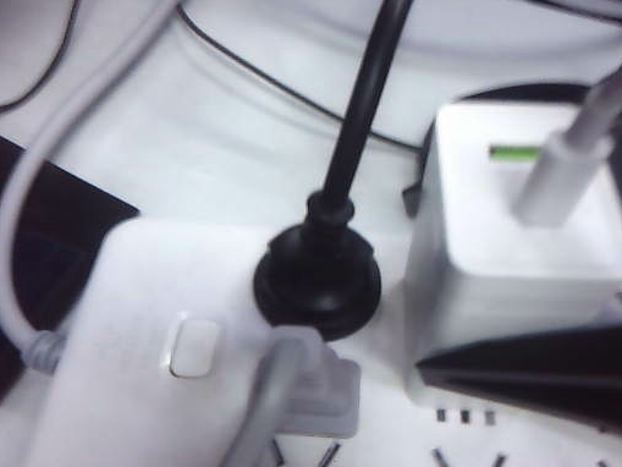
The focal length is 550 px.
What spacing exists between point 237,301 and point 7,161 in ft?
0.40

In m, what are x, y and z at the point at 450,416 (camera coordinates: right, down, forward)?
(0.037, 0.048, 0.143)

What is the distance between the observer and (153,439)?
0.14m

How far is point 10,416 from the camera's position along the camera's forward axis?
0.17 metres

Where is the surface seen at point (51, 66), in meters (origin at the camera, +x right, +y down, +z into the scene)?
(-0.118, -0.076, 0.265)

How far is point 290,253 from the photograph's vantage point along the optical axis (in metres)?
0.15

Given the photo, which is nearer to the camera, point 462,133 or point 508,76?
point 462,133

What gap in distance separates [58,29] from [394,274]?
0.724ft

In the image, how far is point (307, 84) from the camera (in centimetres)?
26.0

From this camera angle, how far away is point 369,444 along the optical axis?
13.9cm

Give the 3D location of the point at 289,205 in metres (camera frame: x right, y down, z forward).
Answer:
(-0.009, -0.011, 0.219)

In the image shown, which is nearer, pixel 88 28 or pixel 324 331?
pixel 324 331

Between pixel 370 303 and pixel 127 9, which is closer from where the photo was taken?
pixel 370 303

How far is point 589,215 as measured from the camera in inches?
3.70

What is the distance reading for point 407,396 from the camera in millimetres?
145

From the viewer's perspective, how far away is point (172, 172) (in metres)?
0.23

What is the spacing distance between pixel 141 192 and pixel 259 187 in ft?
0.15

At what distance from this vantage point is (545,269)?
3.48 inches

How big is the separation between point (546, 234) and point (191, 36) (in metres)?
0.23

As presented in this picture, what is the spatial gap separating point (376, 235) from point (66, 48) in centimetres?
19.1

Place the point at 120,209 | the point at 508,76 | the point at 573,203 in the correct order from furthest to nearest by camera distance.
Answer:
the point at 508,76
the point at 120,209
the point at 573,203

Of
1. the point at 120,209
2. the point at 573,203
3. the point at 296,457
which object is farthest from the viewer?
the point at 120,209
